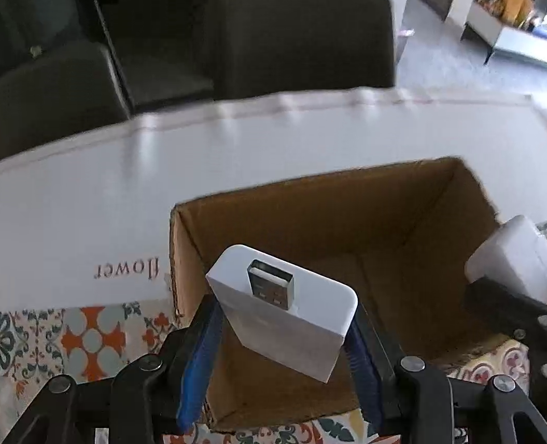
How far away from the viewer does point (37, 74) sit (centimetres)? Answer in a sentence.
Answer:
Point (37, 74) sits 42.0 cm from the camera.
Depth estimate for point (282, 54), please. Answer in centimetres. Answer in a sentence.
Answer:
Looking through the camera, point (282, 54) is about 58.4 cm away.
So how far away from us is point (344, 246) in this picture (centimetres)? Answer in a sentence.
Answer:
The distance between the lens and point (344, 246) is 32.4 cm.
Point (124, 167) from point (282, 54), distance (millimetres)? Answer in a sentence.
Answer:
Point (124, 167) and point (282, 54) sit about 384 mm from each other.
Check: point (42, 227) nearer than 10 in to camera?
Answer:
Nope
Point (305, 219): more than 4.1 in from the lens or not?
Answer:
Yep
